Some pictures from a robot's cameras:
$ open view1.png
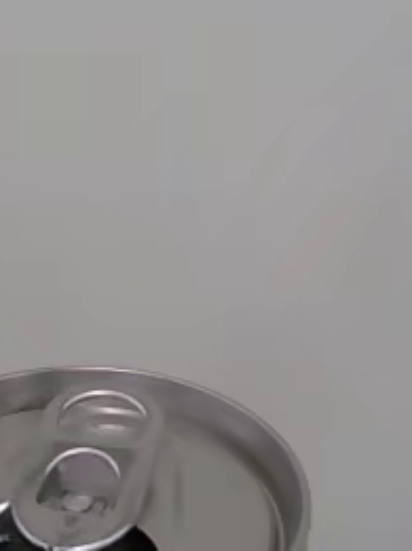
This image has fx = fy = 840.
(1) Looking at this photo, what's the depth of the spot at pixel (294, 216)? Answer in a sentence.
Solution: The distance from the camera to the spot at pixel (294, 216) is 30.8 cm.
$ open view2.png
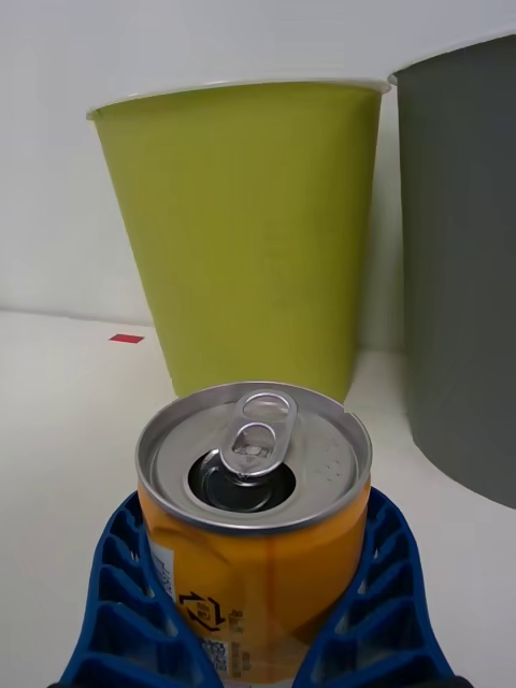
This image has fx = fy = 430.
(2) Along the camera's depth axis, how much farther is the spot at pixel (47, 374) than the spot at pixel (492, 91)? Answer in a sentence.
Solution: With the spot at pixel (492, 91) set to zero depth, the spot at pixel (47, 374) sits at 29.4 cm.
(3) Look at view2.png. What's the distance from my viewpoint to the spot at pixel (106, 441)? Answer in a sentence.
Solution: In camera coordinates, the spot at pixel (106, 441) has a depth of 33.5 cm.
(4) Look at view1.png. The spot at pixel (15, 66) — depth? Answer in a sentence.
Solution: The z-distance from the camera to the spot at pixel (15, 66) is 31.3 cm.
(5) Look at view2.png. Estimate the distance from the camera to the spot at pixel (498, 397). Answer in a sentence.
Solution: The range from the camera to the spot at pixel (498, 397) is 22.0 cm.
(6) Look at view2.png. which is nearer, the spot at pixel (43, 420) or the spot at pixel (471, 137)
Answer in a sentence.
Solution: Measured from the camera, the closer of the spot at pixel (43, 420) and the spot at pixel (471, 137) is the spot at pixel (471, 137).
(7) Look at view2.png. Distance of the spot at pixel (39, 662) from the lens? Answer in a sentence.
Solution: The spot at pixel (39, 662) sits 18.7 cm from the camera.
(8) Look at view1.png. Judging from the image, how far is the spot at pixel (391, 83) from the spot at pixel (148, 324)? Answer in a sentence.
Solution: The segment joining the spot at pixel (391, 83) and the spot at pixel (148, 324) has a length of 12.3 cm.
